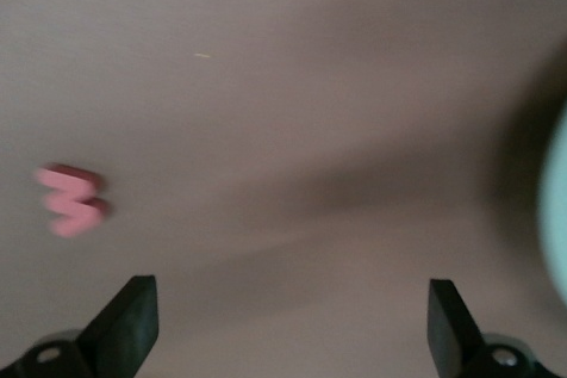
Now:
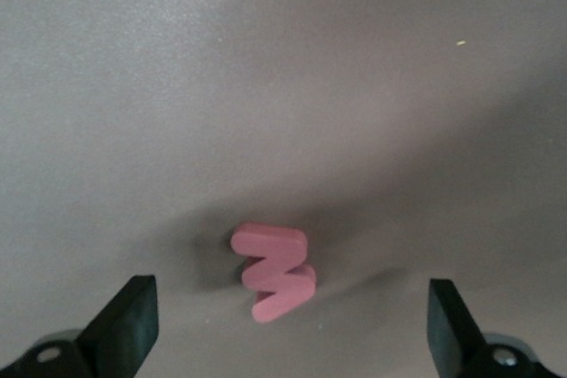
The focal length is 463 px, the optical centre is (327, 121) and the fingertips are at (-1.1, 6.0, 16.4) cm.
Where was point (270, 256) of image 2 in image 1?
[65, 189]
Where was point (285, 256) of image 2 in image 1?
[76, 190]
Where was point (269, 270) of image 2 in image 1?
[64, 198]
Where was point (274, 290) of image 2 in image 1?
[69, 213]
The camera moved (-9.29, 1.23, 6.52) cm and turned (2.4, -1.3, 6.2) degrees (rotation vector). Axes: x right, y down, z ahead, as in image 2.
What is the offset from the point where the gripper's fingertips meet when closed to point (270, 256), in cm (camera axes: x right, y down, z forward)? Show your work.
In image 1: (65, 189)
Lens distortion: small
With the camera's turn undone = (65, 189) rotated by (-2.4, 1.3, -6.2) degrees = (86, 235)
Parallax in x = 86 - 270 = -184 px
Pixels from centre = 86 - 327 = -241 px
Depth = (focal length × move right - pixels from centre × move ahead) / parallax = (463 × (-9.29) - (-241) × 6.52) / (-184) = (-4301.27 - (-1571.32)) / (-184) = -2729.95 / (-184) = 14.8 cm
Right of the camera = (x - centre x) × depth / focal length = (270 - 327) × 14.8 / 463 = -1.8 cm
Down from the camera = (y - centre y) × depth / focal length = (256 - 121) × 14.8 / 463 = 4.3 cm
Offset = (right, down, depth) - fingertips = (-1.8, 4.3, 14.8) - (-1.1, 6.0, 16.4) = (-0.7, -1.7, -1.6) cm
Between the fingers? maybe
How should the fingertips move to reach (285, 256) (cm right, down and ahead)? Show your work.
In image 1: (76, 190)
Lens distortion: small
With the camera's turn undone = (76, 190) rotated by (-2.4, 1.3, -6.2) degrees = (97, 235)
Parallax in x = 97 - 285 = -188 px
Pixels from centre = 97 - 327 = -230 px
Depth = (focal length × move right - pixels from centre × move ahead) / parallax = (463 × (-9.29) - (-230) × 6.52) / (-188) = (-4301.27 - (-1499.6)) / (-188) = -2801.67 / (-188) = 14.9 cm
Right of the camera = (x - centre x) × depth / focal length = (285 - 327) × 14.9 / 463 = -1.4 cm
Down from the camera = (y - centre y) × depth / focal length = (256 - 121) × 14.9 / 463 = 4.3 cm
Offset = (right, down, depth) - fingertips = (-1.4, 4.3, 14.9) - (-1.1, 6.0, 16.4) = (-0.3, -1.7, -1.5) cm
Between the fingers? maybe
